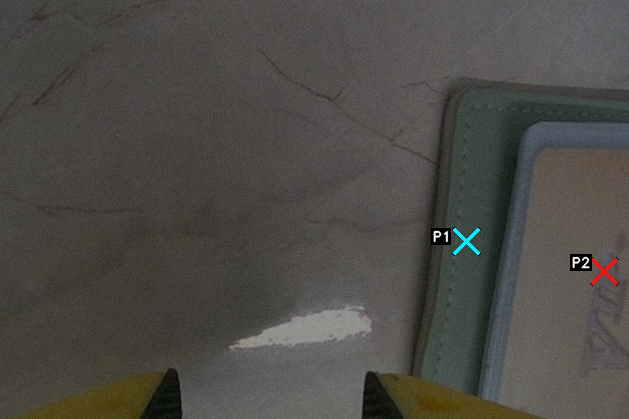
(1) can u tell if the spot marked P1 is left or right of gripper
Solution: Right
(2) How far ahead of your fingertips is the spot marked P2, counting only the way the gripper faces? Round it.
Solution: 5 centimetres
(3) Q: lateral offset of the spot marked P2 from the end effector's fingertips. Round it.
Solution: Right 8 centimetres
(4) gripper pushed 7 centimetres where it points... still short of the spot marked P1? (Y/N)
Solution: N
